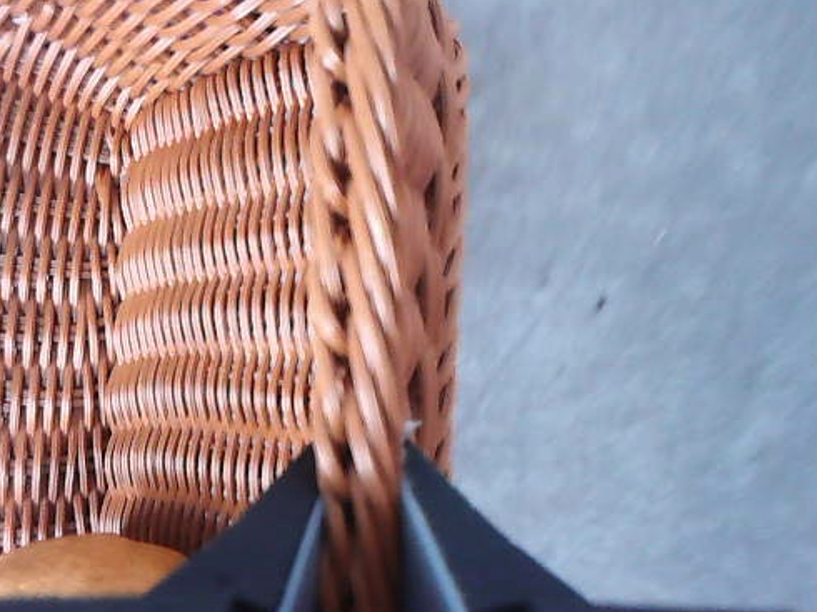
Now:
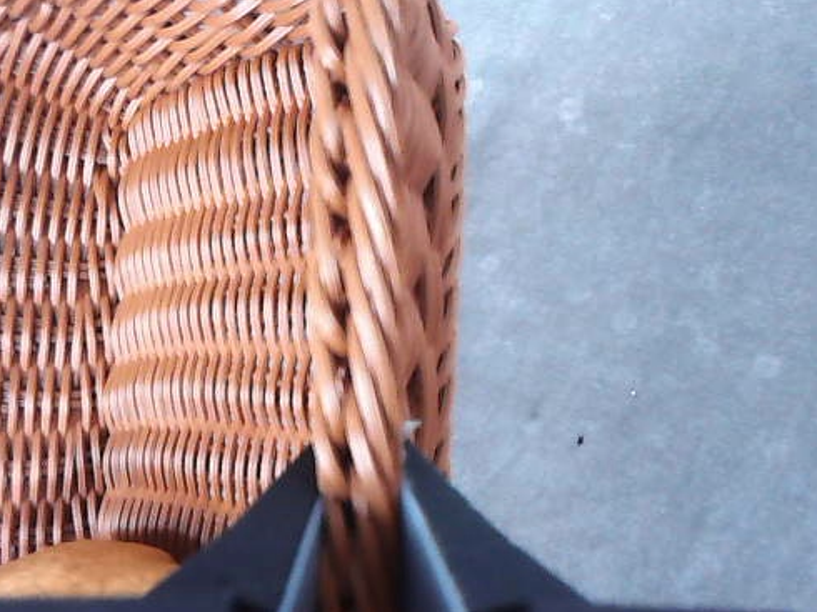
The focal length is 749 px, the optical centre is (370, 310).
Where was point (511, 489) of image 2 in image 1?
[526, 371]
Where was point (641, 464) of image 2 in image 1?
[677, 320]
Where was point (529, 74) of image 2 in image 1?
out of view
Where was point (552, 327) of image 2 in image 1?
[556, 175]
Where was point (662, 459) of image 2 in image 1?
[703, 311]
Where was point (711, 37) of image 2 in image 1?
out of view
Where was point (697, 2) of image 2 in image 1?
out of view
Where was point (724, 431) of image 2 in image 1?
[776, 266]
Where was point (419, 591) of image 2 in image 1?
on the gripper
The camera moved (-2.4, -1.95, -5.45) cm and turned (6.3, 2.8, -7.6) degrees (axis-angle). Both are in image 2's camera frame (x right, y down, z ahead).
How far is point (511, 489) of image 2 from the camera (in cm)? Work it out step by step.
Same point in image 1: (526, 371)
Lens distortion: small
Without the rotation = (526, 371) rotated by (-6.3, -2.8, 7.6) degrees = (476, 472)
Shift in x = 476 − 511 = -35 px
Pixels from centre = 476 − 370 = 106 px
Depth = (focal length × move right − pixels from centre × move ahead) / shift = (749 × (-2.4) − 106 × (-5.45)) / (-35) = (-1797.6 − (-577.7)) / (-35) = -1219.9 / (-35) = 34.9 cm
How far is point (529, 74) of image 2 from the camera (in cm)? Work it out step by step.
Same point in image 1: out of view, so can't triangulate
Estimated depth ≈ 41.5 cm
